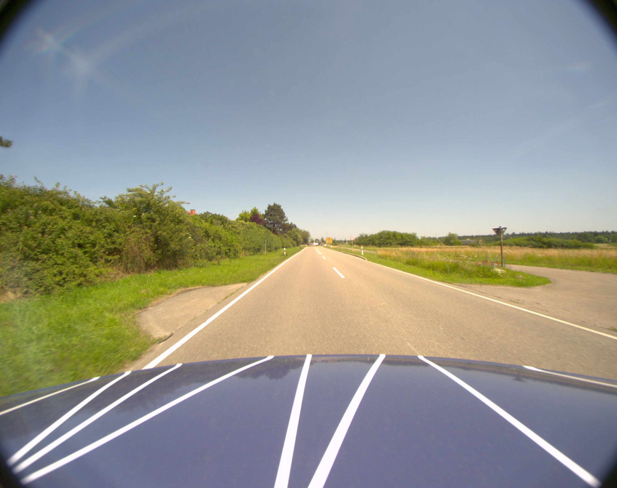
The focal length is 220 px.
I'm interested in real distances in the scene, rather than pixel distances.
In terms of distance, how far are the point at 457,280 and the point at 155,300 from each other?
38.7 feet

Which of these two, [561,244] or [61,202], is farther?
[561,244]

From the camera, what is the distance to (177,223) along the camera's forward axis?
42.4 feet

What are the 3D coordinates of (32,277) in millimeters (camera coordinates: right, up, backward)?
(-8312, -938, -6485)

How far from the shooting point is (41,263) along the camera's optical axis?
6659 mm

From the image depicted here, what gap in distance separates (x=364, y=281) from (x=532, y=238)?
342 feet

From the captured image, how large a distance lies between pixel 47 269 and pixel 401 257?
61.0ft

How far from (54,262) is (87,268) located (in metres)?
0.76

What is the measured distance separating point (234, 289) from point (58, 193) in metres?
8.04

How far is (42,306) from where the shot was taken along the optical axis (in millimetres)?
5518

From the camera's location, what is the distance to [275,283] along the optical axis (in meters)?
9.26

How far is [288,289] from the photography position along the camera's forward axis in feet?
26.2

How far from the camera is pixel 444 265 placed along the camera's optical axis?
12387 mm

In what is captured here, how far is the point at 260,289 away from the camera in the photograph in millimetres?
8047

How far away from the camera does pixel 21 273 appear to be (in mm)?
6416

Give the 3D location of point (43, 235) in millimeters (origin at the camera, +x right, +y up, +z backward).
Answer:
(-8939, 355, -7268)

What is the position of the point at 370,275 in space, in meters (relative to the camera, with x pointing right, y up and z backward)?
(3.13, -1.50, -11.27)

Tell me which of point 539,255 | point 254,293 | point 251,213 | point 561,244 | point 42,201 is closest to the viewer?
point 254,293

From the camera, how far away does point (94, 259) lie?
823 cm

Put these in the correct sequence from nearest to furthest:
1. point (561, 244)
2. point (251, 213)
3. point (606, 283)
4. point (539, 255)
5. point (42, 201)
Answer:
point (42, 201) < point (606, 283) < point (539, 255) < point (251, 213) < point (561, 244)

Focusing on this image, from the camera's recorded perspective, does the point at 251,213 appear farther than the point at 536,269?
Yes

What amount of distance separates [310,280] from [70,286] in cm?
837
